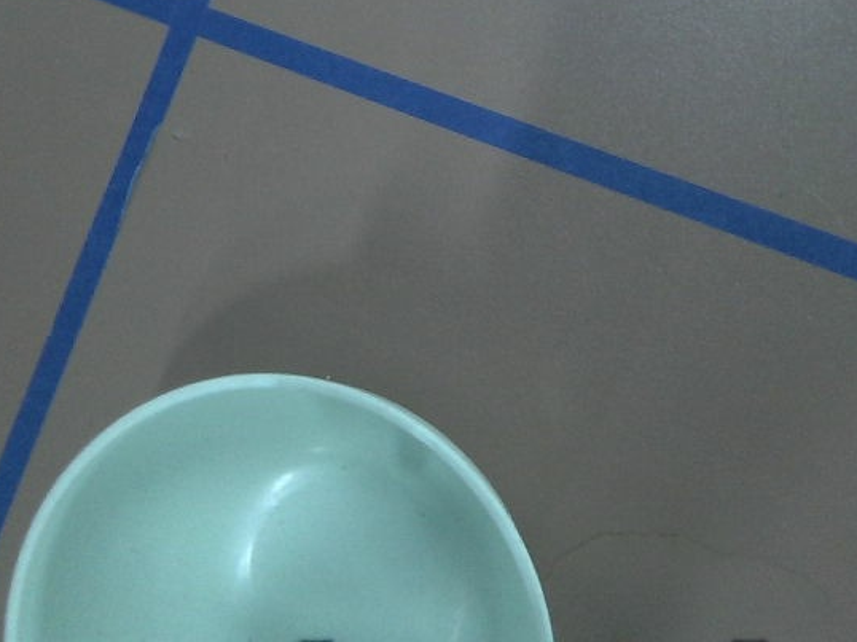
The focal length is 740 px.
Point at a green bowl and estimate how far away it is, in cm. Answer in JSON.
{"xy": [252, 507], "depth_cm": 21.8}
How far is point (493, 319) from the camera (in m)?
0.222
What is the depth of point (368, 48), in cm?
23.1
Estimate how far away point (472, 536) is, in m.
0.189
